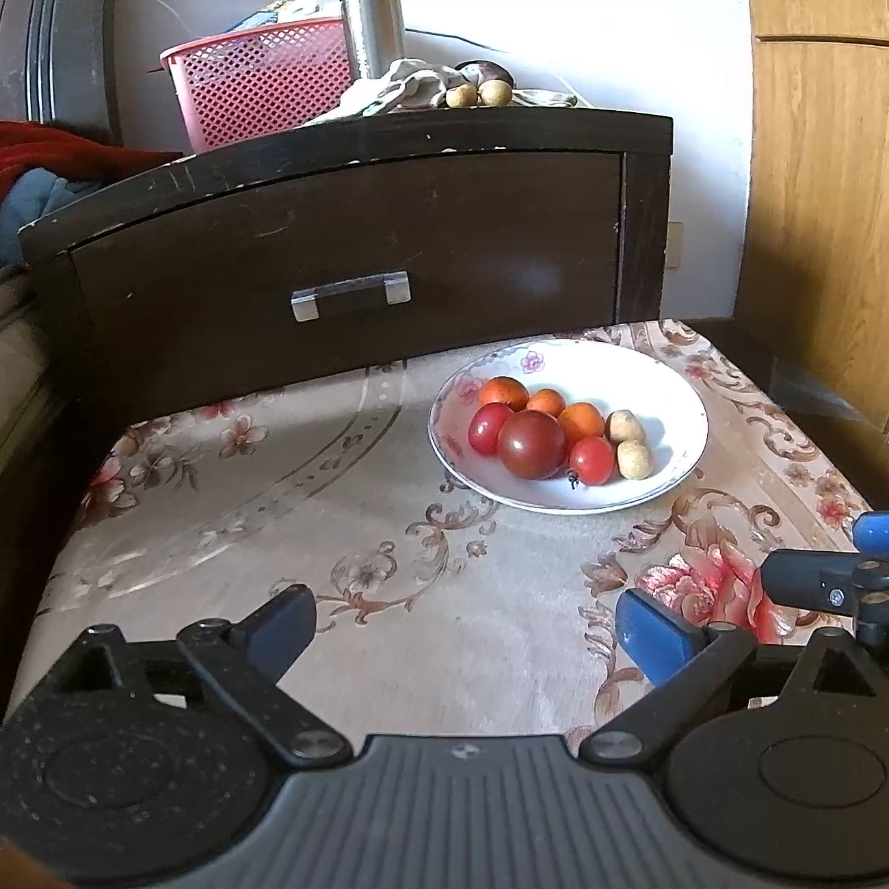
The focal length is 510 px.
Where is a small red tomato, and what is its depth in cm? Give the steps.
Position in the image: (488, 428)
Opposite edges: (476, 452), (499, 402)
Span in the image = sqrt((499 - 476)**2 + (452 - 402)**2) = 55 px
Physical span ~ 3.5 cm
Distance = focal length * physical span / span in the image = 510 * 3.5 / 55 = 32.5 cm
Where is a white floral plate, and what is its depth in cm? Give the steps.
Position in the image: (680, 383)
Opposite edges: (427, 424), (708, 430)
Span in the image = sqrt((708 - 427)**2 + (430 - 424)**2) = 281 px
Physical span ~ 18.1 cm
Distance = focal length * physical span / span in the image = 510 * 18.1 / 281 = 32.9 cm
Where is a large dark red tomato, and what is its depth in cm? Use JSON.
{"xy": [533, 443], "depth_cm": 29.4}
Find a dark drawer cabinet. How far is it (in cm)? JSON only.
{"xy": [351, 226], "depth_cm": 34.3}
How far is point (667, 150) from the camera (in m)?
0.336
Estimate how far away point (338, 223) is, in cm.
33.8
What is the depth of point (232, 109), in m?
0.409
